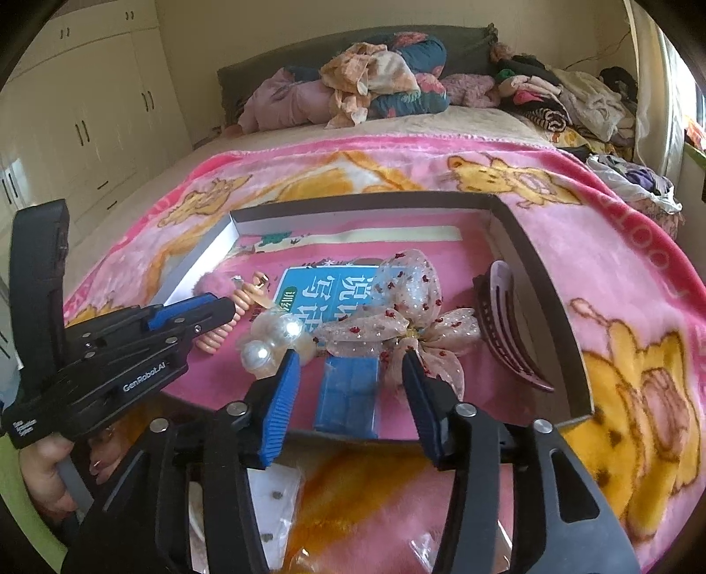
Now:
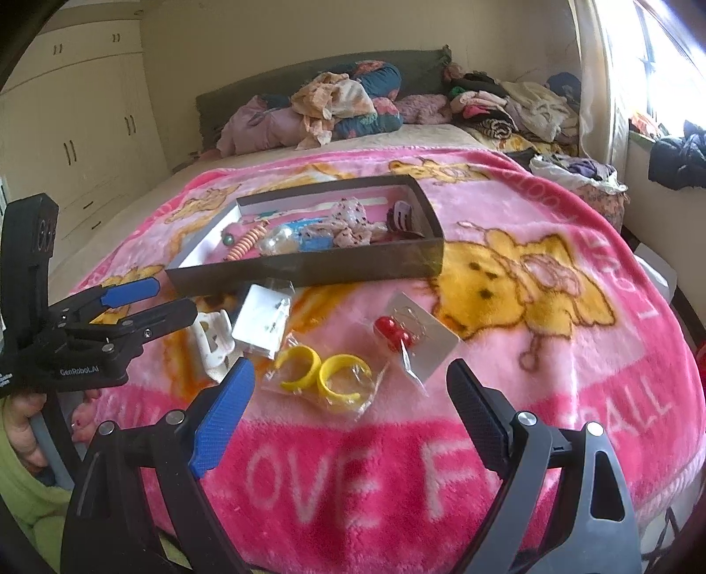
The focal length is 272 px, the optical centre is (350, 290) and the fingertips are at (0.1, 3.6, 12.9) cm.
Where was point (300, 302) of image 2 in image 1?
[317, 481]
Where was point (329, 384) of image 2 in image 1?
out of view
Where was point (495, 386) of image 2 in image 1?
out of view
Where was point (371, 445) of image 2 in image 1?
out of view
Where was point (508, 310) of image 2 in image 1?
[618, 504]
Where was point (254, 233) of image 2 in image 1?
[243, 298]
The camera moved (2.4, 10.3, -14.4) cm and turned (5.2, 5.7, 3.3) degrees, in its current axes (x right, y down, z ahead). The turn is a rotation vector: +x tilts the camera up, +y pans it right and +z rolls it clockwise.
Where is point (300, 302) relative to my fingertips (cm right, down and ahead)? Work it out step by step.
Match in image 1: (317, 481)
Lens distortion: too large to triangulate
Estimated depth ~ 24.9 cm
Right of the camera = (x - centre x) * depth / focal length = (300 - 350) * 24.9 / 272 = -4.6 cm
Down from the camera = (y - centre y) * depth / focal length = (302 - 290) * 24.9 / 272 = 1.1 cm
From the fingertips = (right, down, depth) - fingertips = (-4.6, 1.1, 24.9) - (0.1, 3.6, 12.9) = (-4.7, -2.5, 12.0) cm
Between the fingers? no
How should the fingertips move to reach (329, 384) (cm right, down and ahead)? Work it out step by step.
Match in image 1: out of view, so can't triangulate
Estimated depth ~ 17.6 cm
Right of the camera ~ -1.5 cm
Down from the camera ~ 6.4 cm
From the fingertips = (right, down, depth) - fingertips = (-1.5, 6.4, 17.6) - (0.1, 3.6, 12.9) = (-1.6, 2.8, 4.7) cm
Between the fingers? no
